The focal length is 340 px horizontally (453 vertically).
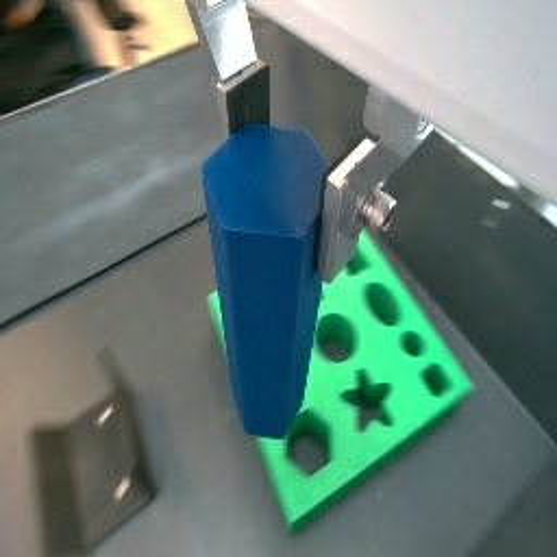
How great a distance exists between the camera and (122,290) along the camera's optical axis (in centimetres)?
52.4

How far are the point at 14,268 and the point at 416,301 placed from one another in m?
0.594

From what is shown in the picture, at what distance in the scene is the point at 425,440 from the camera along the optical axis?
39.8 cm

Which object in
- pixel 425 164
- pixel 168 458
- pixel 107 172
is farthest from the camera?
pixel 107 172

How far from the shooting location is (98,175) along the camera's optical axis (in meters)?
0.538

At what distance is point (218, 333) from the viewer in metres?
0.479

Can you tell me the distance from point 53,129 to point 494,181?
607 millimetres

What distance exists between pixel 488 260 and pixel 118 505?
474 millimetres

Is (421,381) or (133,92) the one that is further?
(133,92)

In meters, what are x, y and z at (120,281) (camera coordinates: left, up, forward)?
(0.238, -0.004, 0.532)

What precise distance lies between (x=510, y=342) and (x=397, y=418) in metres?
0.169

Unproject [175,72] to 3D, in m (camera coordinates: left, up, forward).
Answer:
(0.166, 0.263, 0.576)

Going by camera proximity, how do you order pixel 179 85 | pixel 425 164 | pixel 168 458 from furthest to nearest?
pixel 179 85 > pixel 425 164 > pixel 168 458

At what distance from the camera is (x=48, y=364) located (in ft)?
1.530

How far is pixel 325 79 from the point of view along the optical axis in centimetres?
58.4

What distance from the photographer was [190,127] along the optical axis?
1.924 feet

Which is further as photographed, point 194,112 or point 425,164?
point 194,112

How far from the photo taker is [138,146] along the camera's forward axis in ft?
1.829

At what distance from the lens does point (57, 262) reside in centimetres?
51.7

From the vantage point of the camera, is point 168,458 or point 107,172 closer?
point 168,458

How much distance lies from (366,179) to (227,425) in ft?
1.162

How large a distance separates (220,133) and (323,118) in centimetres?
18.6

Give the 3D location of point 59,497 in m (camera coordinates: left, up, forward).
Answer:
(0.230, -0.178, 0.363)
